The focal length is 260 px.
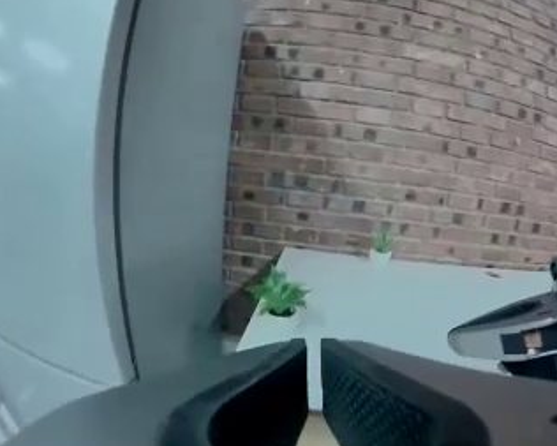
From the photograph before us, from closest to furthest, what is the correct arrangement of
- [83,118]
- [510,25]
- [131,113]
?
[83,118], [131,113], [510,25]

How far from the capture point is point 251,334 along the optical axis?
0.434 m

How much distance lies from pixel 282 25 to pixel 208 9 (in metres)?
0.363

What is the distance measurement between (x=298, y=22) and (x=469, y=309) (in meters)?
0.965

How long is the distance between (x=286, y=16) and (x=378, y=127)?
0.468 meters

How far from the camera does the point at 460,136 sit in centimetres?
72.5

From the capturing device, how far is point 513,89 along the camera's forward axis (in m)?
0.651

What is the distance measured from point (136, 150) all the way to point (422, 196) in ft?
2.624

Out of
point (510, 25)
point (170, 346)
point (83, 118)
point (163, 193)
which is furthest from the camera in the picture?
point (510, 25)

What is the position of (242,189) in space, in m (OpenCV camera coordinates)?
(-0.119, -0.109, 0.865)

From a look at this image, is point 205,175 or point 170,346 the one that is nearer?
point 170,346

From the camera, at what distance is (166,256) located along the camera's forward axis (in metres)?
0.490

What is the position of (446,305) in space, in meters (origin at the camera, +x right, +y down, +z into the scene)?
(0.404, 0.206, 0.557)

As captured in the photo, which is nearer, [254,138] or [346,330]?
[346,330]

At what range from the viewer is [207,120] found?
1.927 feet

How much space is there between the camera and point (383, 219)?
2.704ft

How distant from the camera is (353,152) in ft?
2.593

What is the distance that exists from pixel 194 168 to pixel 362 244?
57.4 cm

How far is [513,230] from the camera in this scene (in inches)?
29.98

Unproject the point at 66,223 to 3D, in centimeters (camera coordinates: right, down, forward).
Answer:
(-26.3, 0.2, 28.8)

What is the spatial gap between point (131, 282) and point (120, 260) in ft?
0.155

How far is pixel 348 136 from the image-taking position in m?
0.781

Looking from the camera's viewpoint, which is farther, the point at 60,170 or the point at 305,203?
the point at 305,203
